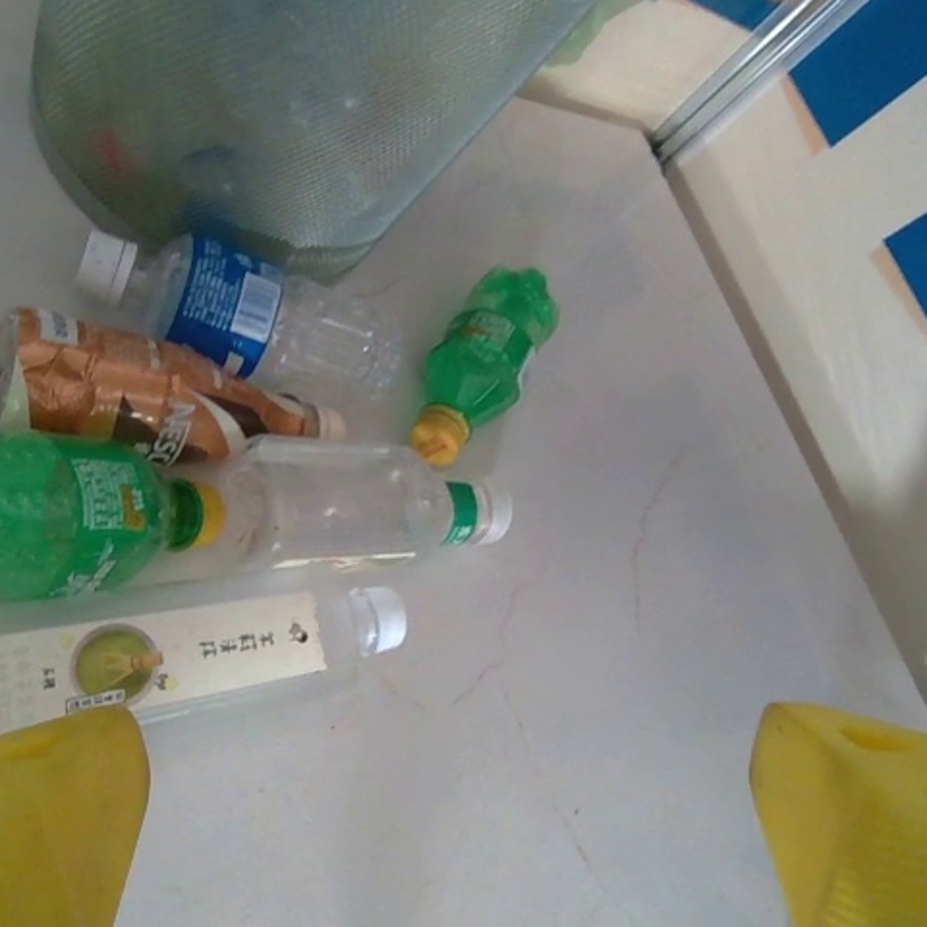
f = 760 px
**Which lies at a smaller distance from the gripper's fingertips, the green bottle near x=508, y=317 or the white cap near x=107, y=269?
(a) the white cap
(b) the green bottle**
(a) the white cap

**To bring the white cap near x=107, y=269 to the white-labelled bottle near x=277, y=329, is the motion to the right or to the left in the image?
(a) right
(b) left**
(a) right

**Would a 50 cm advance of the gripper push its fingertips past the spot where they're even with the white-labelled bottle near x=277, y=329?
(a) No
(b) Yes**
(b) Yes

